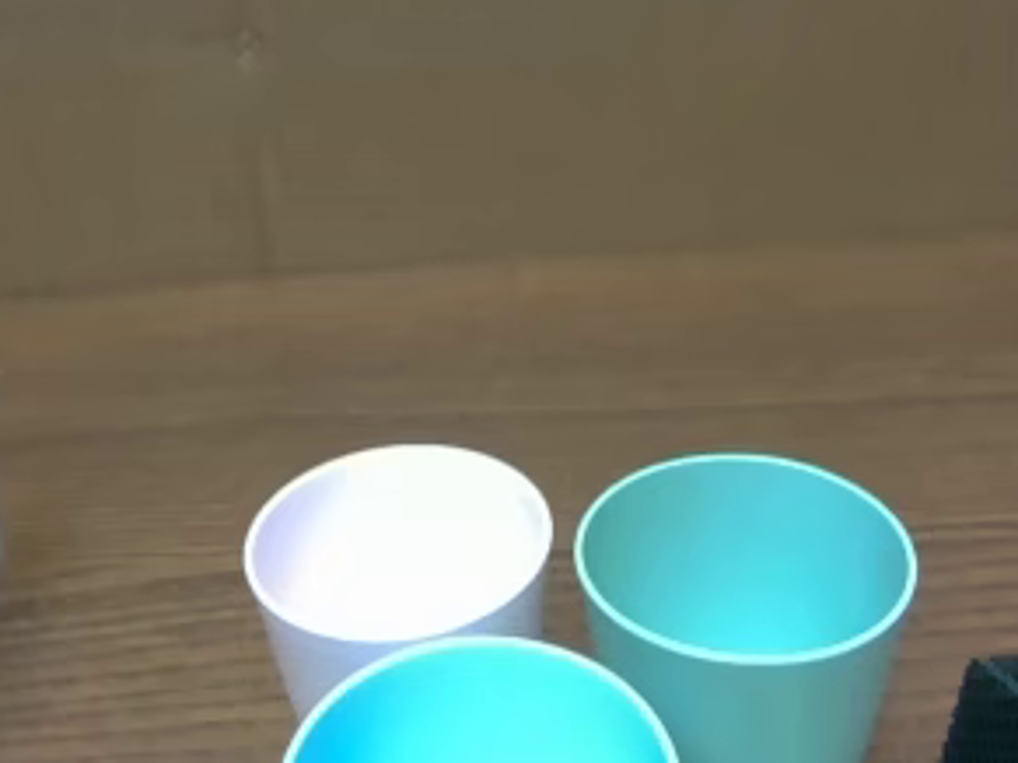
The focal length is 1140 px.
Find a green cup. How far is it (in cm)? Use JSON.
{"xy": [739, 554], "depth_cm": 30.6}
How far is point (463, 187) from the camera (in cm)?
61.2
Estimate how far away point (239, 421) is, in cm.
50.1
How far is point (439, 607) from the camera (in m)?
0.314
